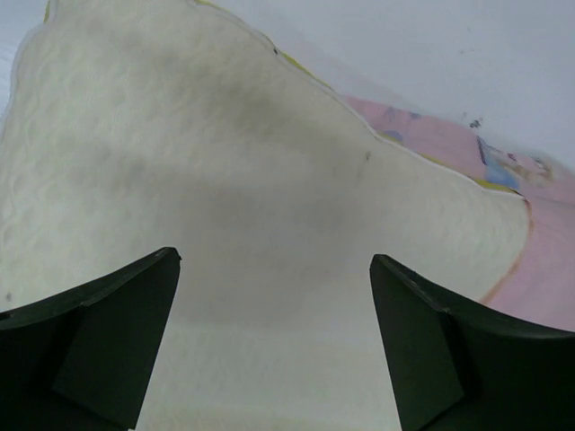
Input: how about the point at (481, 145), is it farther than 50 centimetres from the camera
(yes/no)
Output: no
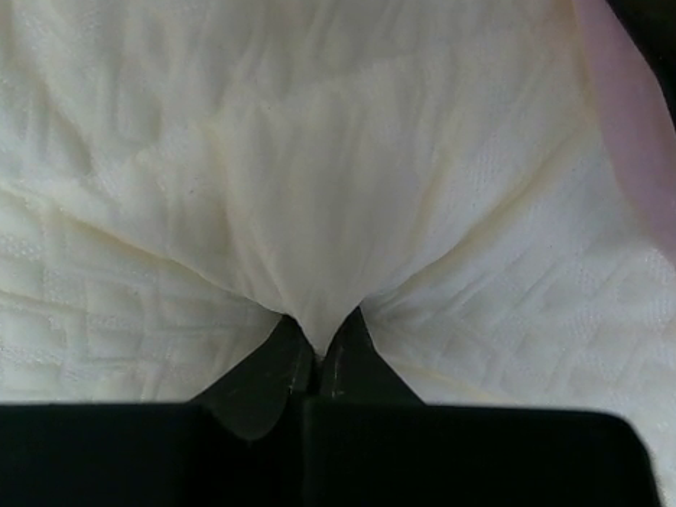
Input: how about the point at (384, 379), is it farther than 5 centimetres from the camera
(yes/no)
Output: yes
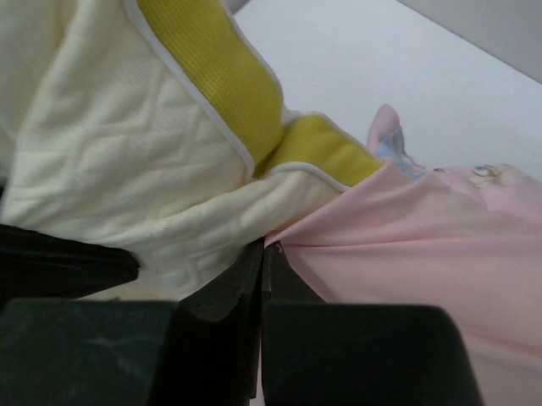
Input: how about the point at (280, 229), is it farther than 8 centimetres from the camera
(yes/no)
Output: yes
